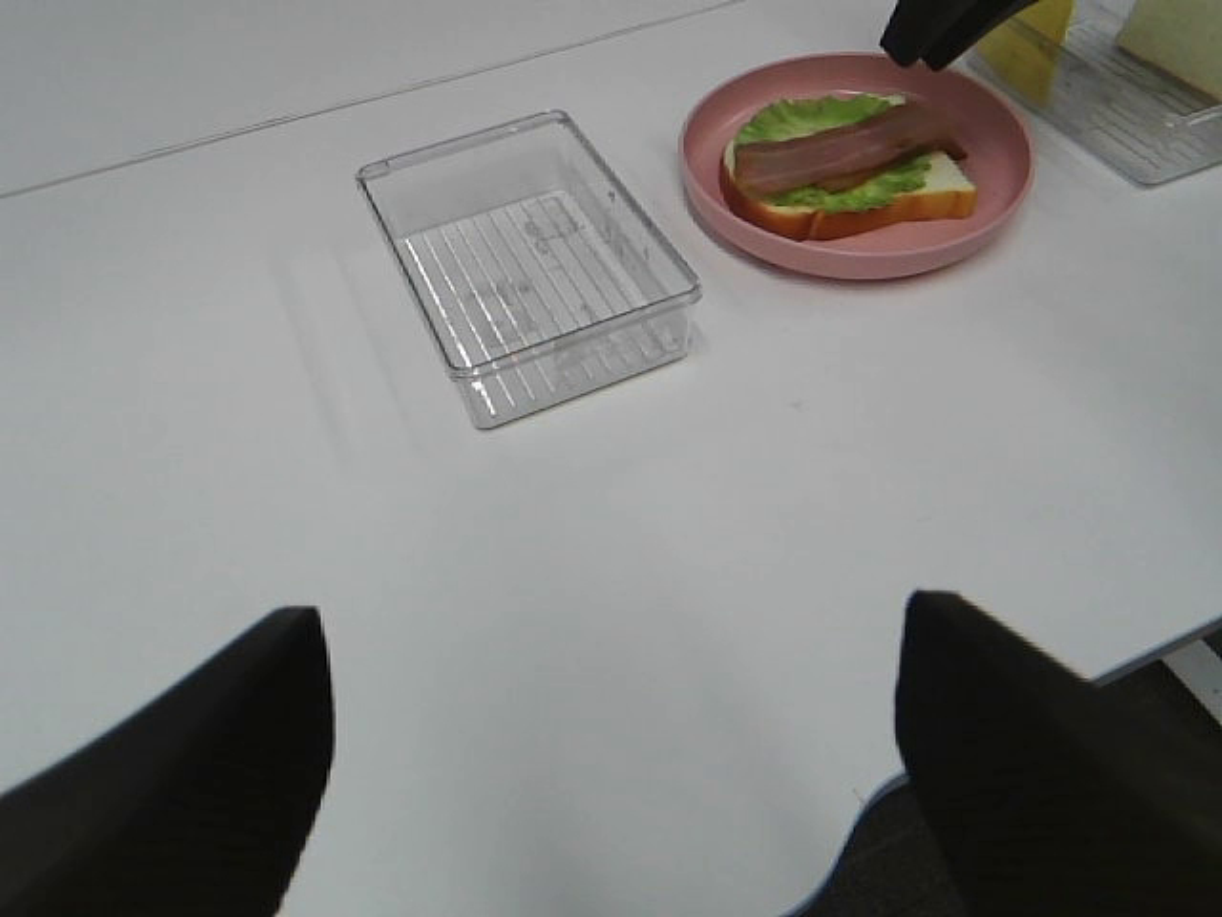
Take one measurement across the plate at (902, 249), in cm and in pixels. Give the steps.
True span ~ 20.4 cm
Opposite edges: (682, 166), (1032, 166)
Span in the image = 1032 - 682 = 350 px
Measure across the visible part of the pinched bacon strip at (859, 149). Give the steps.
True span ~ 13.2 cm
Opposite edges: (738, 181), (949, 127)
Span in the image = sqrt((949 - 738)**2 + (181 - 127)**2) = 218 px
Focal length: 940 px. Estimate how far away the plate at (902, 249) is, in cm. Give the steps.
Distance = focal length * true span / span in the image = 940 * 20.4 / 350 = 54.8 cm
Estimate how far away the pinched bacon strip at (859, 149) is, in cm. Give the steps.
Distance = focal length * true span / span in the image = 940 * 13.2 / 218 = 56.9 cm
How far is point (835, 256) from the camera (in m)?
0.52
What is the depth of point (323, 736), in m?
0.12
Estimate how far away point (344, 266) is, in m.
0.57
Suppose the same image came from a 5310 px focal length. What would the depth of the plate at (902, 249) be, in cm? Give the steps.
Distance = focal length * true span / span in the image = 5310 * 20.4 / 350 = 309.5 cm
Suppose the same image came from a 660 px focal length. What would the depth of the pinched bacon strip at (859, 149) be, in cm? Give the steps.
Distance = focal length * true span / span in the image = 660 * 13.2 / 218 = 40.0 cm
